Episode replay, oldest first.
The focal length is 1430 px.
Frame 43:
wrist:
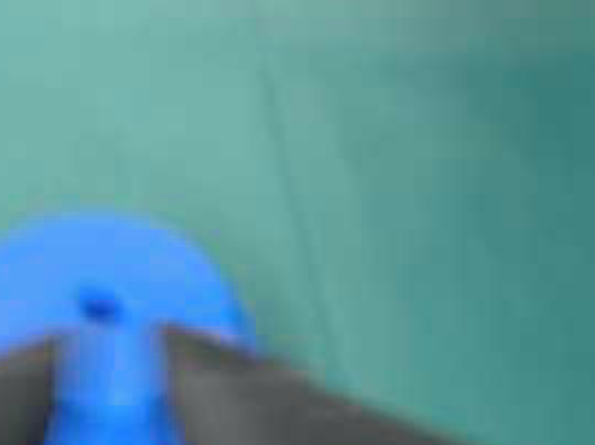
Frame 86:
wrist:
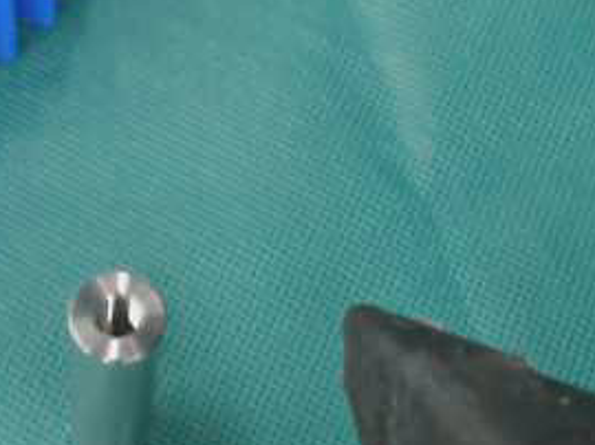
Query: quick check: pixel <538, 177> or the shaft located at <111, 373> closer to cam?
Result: the shaft located at <111, 373>
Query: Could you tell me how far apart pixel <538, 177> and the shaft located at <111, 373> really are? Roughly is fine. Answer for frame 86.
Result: about 9 centimeters
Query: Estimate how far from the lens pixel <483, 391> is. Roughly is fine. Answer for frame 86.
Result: about 12 centimeters
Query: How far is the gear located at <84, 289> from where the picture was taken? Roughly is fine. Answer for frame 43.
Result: about 39 centimeters
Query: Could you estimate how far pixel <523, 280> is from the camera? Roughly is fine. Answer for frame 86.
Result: about 21 centimeters
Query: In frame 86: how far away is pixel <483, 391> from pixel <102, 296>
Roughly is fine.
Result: about 5 centimeters
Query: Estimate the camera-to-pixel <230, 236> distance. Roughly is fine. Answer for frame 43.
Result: about 46 centimeters
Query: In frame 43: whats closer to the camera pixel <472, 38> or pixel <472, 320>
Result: pixel <472, 320>
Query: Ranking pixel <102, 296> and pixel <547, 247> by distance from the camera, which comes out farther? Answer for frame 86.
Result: pixel <547, 247>
